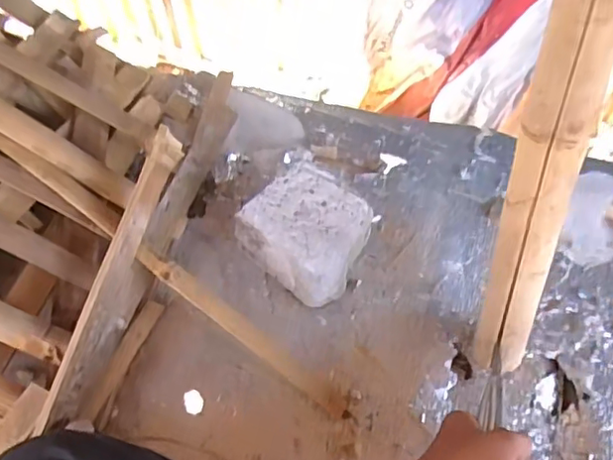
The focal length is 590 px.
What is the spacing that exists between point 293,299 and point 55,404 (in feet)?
0.866

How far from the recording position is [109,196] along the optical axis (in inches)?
26.33

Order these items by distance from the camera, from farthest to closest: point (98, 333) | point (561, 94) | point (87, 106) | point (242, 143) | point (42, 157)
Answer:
1. point (242, 143)
2. point (87, 106)
3. point (42, 157)
4. point (98, 333)
5. point (561, 94)

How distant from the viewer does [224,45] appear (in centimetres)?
177.4

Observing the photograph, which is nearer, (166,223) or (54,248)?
(54,248)

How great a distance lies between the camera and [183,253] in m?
0.697

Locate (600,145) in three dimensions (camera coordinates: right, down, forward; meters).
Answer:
(0.671, -0.194, 1.353)

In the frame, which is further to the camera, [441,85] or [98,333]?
[441,85]

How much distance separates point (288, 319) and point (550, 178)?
0.318 m

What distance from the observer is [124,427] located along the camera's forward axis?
58.0cm

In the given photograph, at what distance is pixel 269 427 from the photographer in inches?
22.80

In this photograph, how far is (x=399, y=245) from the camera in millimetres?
710

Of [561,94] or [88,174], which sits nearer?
[561,94]

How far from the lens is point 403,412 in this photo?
593 millimetres

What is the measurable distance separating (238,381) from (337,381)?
4.00 inches

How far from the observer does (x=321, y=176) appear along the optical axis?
2.183 feet

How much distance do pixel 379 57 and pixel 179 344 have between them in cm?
99.0

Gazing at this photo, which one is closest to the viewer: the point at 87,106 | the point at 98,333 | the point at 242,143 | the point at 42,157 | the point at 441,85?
the point at 98,333

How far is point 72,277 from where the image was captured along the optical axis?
611 mm

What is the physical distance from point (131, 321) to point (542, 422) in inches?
16.82

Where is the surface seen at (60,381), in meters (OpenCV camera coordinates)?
(-0.220, 0.135, 0.528)

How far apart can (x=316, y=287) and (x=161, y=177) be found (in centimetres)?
20.3

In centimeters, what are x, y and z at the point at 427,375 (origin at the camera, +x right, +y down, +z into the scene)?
(12.5, 15.0, 61.3)
